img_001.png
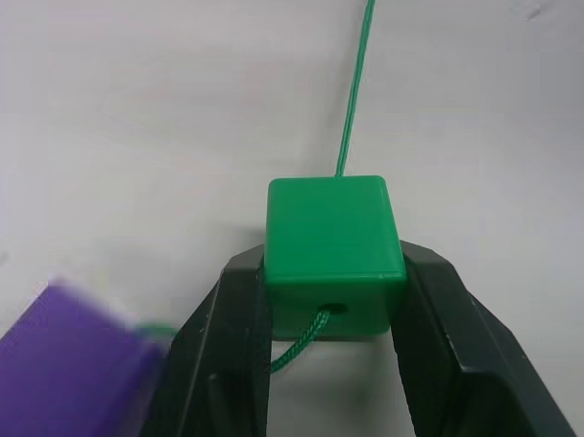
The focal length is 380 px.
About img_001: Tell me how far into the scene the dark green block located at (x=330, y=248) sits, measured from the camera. 79 millimeters.
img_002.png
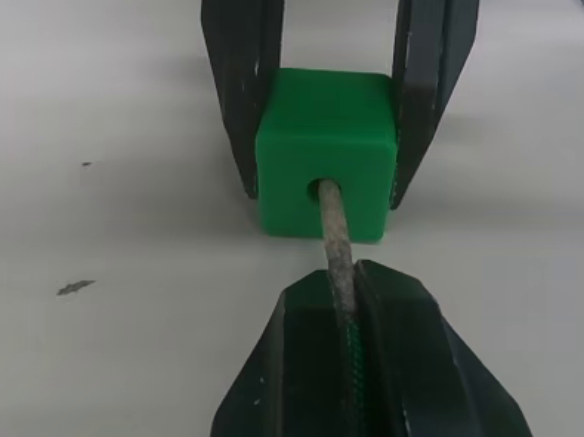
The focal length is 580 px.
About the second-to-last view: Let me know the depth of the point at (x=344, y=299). 80 millimeters.
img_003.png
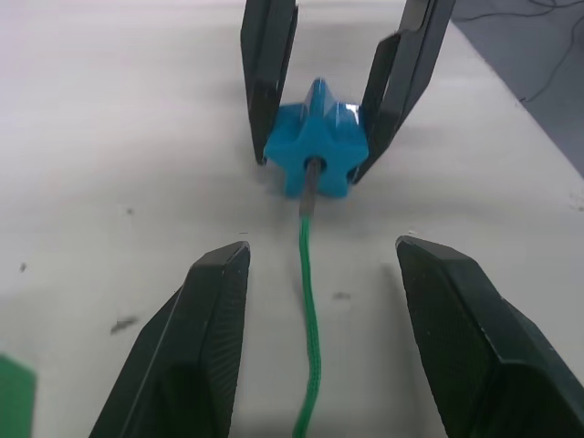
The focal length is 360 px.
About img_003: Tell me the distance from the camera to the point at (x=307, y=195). 118 millimeters.
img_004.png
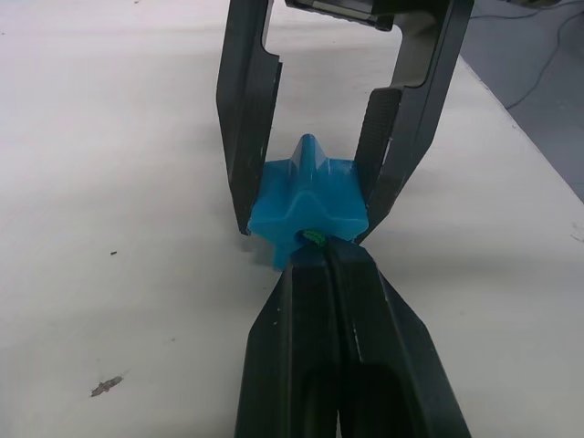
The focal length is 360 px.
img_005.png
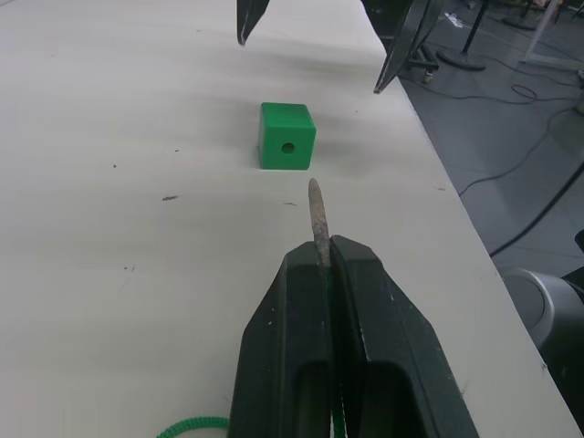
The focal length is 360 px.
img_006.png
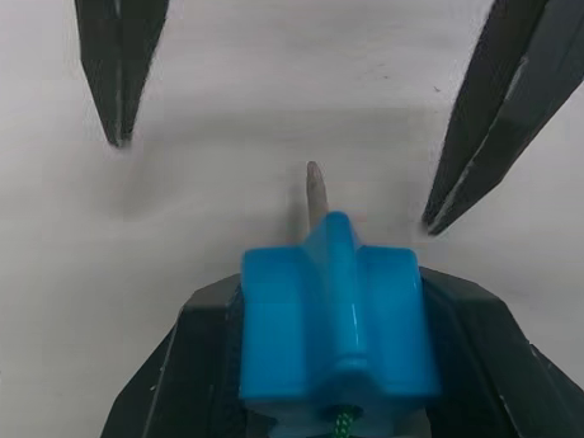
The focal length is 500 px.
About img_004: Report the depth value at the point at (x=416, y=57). 96 millimeters.
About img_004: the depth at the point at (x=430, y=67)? 90 millimeters.
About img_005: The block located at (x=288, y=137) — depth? 199 millimeters.
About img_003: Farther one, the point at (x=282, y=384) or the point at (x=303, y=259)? The point at (x=303, y=259).
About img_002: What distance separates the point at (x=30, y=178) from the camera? 152 millimeters.
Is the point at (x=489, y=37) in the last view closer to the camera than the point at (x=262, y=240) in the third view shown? Yes.
